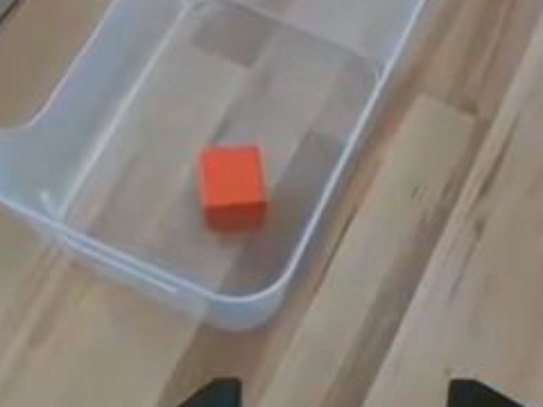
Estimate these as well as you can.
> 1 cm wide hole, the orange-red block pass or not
No
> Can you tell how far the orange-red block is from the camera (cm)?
34.5
